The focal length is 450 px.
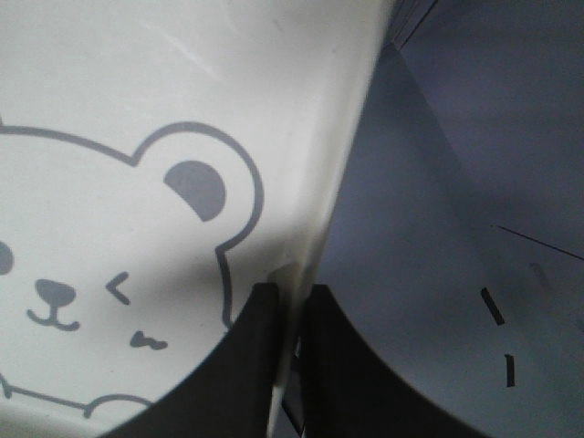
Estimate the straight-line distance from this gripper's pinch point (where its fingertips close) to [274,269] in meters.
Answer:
0.013

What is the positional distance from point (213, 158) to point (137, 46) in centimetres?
3.3

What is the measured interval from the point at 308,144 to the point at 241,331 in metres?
0.052

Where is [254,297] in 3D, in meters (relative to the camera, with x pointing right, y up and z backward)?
(-0.009, -0.022, -0.105)

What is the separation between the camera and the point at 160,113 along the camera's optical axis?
0.114 meters

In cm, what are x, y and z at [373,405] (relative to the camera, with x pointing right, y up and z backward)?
(1.2, -2.9, -6.6)

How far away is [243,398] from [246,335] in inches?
0.83

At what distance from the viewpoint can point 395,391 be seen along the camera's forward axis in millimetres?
71

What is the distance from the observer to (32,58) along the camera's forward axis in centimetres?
11.2

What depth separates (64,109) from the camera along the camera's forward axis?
0.386 ft

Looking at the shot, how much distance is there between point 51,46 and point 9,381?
0.099 metres

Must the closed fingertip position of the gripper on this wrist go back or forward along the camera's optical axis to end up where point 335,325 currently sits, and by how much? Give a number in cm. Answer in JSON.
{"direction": "back", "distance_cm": 2.7}

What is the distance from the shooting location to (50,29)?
0.362ft

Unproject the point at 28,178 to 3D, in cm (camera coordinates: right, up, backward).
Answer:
(-6.9, 0.7, -11.8)

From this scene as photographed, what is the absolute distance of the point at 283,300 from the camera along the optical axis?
123mm

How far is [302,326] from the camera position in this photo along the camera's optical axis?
101mm

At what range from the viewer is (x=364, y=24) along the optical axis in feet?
0.373

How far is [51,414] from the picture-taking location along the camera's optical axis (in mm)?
137

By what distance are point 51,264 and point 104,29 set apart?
6.4 cm

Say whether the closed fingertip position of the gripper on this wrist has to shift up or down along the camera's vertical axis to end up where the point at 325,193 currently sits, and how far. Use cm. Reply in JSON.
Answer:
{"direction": "up", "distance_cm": 3.3}

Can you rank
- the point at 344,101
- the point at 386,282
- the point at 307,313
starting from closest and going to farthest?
1. the point at 307,313
2. the point at 344,101
3. the point at 386,282

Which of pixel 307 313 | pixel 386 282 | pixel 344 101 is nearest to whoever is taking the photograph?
pixel 307 313

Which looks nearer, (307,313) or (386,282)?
(307,313)

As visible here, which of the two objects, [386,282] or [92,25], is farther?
[386,282]

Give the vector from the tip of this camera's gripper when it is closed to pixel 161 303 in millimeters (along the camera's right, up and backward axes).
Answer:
(-36, 3, -3)
